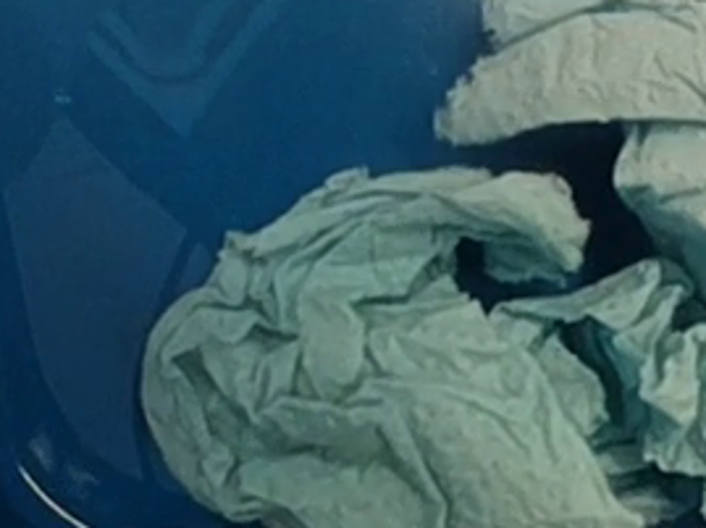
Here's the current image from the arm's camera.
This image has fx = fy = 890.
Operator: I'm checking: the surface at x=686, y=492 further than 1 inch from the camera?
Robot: yes
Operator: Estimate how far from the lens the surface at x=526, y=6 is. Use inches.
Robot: 3.3
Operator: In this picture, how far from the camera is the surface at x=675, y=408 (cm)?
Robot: 7.2
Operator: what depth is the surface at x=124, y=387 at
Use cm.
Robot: 9.6
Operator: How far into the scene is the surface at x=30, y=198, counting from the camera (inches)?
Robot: 3.9
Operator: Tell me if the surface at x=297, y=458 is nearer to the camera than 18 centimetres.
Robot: yes
